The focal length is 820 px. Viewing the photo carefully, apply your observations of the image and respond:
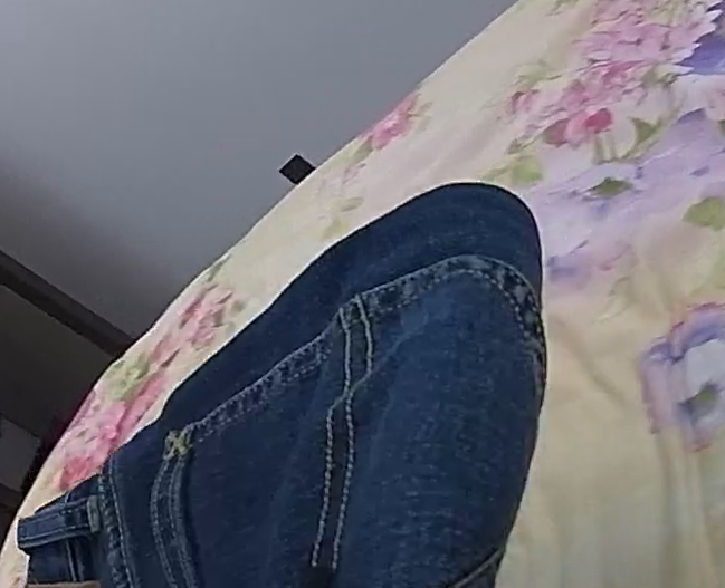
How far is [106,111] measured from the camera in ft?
7.512

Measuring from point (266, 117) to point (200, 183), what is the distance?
34.0 centimetres

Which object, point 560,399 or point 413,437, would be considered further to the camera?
point 560,399

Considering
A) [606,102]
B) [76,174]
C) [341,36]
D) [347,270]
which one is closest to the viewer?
[347,270]

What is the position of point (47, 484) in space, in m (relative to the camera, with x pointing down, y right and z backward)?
(0.259, -0.446, -1.104)

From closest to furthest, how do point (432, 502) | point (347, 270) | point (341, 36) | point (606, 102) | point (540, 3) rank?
point (432, 502)
point (347, 270)
point (606, 102)
point (540, 3)
point (341, 36)

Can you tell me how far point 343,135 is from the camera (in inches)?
86.17

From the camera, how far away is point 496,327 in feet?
0.497

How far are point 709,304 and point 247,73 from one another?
1.910 meters

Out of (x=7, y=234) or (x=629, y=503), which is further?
(x=7, y=234)

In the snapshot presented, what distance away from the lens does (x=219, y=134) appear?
2.275 metres

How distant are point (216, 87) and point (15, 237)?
1.064m

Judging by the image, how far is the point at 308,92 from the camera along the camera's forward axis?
2.110 m

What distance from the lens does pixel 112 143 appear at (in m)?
2.375

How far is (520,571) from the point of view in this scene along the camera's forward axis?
345mm

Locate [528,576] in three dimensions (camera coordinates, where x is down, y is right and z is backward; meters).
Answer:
(0.120, 0.071, -0.341)

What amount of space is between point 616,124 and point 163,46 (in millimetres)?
1835

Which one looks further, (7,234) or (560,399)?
(7,234)

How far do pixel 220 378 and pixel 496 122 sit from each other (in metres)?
0.465

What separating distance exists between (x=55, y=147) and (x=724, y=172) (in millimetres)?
2357

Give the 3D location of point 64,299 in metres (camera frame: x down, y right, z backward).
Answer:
(0.001, -0.884, -2.389)

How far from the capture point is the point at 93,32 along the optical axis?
2.101m

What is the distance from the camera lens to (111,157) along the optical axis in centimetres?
241.0
